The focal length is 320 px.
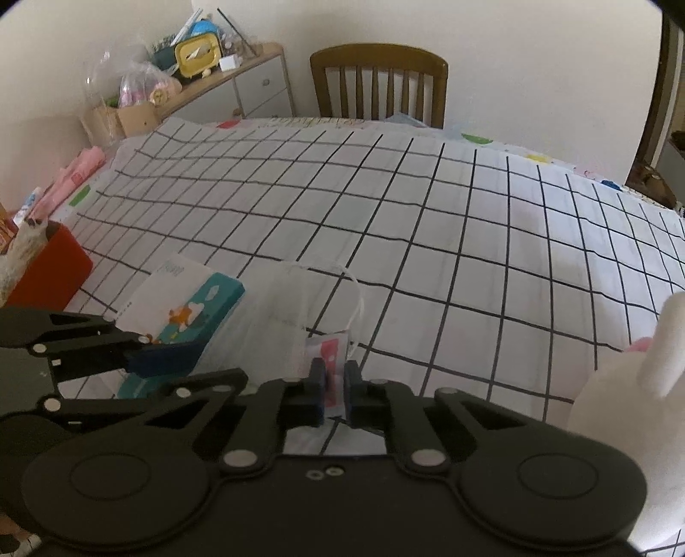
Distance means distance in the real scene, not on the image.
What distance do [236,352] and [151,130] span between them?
0.652m

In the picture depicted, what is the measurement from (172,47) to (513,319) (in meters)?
1.074

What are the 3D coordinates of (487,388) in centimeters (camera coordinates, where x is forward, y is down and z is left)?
(16.5, 5.6, -8.8)

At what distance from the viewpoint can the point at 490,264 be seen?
221 millimetres

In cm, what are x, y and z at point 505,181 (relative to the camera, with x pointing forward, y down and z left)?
(28.1, -11.3, -17.4)

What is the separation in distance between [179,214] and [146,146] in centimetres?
24.9

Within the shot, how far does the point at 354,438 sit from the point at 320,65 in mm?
1060

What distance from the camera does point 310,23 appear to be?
2.566 ft

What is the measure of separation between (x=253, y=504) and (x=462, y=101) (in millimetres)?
1125

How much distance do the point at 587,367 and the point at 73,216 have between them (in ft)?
2.167

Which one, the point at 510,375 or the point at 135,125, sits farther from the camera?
the point at 135,125

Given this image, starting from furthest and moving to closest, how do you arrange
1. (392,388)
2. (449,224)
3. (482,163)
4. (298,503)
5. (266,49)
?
(266,49), (482,163), (449,224), (392,388), (298,503)

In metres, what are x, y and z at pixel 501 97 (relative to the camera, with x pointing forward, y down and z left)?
(0.779, -0.622, -0.532)

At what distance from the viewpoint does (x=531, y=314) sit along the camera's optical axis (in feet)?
0.624

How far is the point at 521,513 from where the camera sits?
36mm

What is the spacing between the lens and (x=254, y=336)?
194 millimetres

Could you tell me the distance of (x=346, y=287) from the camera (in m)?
0.224

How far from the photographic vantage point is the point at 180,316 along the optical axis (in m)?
0.197

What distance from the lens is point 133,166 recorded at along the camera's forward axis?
1.368ft

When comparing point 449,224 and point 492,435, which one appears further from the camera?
point 449,224

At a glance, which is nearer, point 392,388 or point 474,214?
point 392,388

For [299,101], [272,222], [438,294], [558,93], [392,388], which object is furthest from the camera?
[299,101]

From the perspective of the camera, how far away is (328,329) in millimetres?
204
